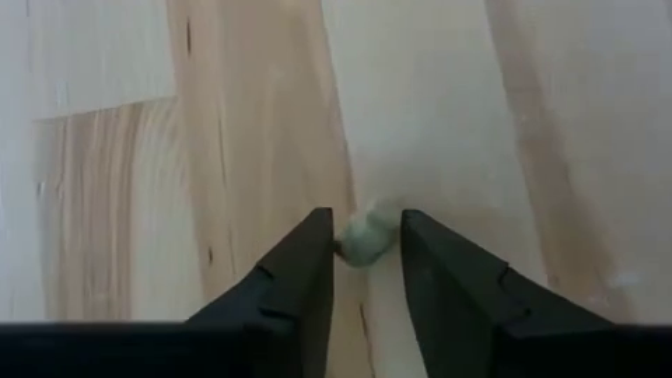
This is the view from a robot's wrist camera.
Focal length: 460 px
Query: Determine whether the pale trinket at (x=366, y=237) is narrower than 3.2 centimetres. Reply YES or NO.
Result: YES
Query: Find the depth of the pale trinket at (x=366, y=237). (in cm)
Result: Approx. 11.5 centimetres
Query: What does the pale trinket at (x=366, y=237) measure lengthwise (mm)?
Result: Approx. 20 millimetres
